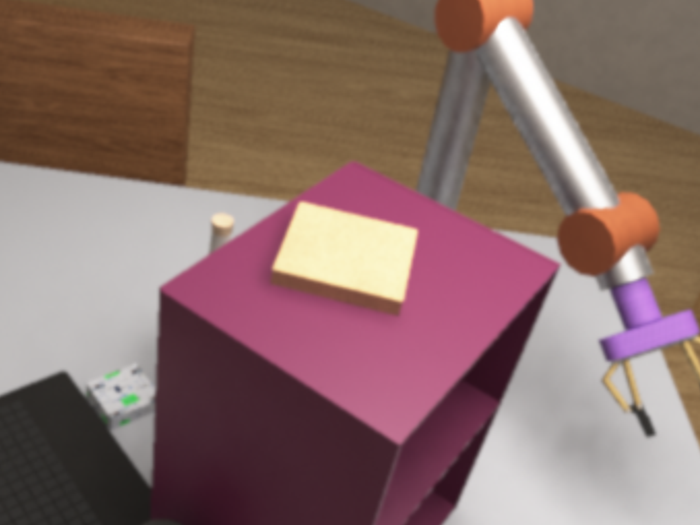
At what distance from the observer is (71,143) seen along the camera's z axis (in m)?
2.105

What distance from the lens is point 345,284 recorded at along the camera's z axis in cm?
83.8

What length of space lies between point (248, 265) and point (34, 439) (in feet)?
1.725

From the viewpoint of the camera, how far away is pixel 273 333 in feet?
2.608

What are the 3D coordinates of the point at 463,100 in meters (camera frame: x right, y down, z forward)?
(0.162, -0.232, 1.247)

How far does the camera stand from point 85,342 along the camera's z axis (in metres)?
1.356

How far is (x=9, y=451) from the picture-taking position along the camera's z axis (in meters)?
1.151

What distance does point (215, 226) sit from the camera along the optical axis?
1.164m

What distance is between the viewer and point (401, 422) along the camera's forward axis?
0.737 meters

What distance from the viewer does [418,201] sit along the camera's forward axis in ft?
3.324

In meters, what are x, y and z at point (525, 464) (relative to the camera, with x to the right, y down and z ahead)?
(0.268, 0.309, 1.326)

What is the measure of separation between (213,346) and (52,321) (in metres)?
0.680

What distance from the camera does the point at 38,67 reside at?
6.483 feet

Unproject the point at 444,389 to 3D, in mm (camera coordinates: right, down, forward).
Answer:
(85, 115, 778)
